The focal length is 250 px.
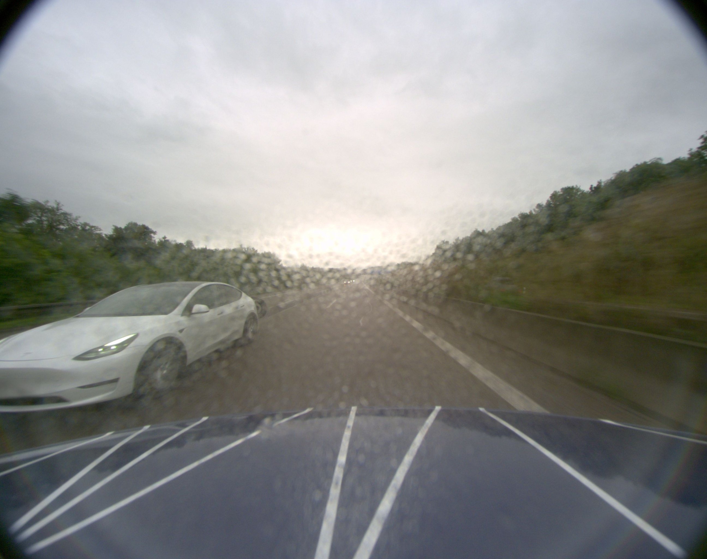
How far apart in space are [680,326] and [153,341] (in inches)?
283

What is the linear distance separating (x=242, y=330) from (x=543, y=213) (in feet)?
256

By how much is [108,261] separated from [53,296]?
5.77 meters

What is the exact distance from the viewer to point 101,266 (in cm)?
1707

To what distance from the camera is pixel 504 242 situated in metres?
67.4

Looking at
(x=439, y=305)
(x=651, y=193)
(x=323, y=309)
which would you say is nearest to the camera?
(x=439, y=305)

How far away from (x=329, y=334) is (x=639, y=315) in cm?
651

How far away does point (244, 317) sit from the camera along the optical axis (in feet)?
19.7

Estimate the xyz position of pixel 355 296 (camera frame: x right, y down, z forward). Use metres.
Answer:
(0.04, 1.34, 23.74)

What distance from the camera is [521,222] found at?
66.0 metres

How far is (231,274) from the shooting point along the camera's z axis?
32.4 m

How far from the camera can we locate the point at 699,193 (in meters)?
31.0

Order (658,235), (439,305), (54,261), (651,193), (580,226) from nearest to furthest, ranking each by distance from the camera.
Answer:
(658,235) < (439,305) < (54,261) < (651,193) < (580,226)

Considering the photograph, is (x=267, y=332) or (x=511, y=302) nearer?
(x=511, y=302)

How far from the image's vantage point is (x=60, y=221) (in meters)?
54.9

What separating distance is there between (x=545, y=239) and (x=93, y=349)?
78.8m

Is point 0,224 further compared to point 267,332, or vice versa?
point 0,224

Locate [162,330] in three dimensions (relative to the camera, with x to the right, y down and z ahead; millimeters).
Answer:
(-2887, 718, 3732)

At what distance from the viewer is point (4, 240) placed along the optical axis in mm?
13870

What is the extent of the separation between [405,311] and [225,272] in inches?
1084

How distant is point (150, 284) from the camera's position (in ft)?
63.2

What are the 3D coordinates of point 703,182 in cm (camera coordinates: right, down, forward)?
(4250, -1219, 3028)

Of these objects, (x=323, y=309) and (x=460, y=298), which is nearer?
(x=460, y=298)
